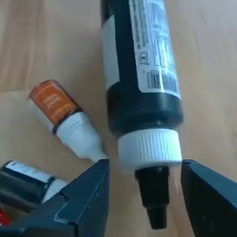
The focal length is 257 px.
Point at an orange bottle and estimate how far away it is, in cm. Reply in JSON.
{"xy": [61, 114], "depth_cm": 11.8}
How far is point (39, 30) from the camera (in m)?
0.153
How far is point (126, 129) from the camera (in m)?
0.099
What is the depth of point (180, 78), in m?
0.144
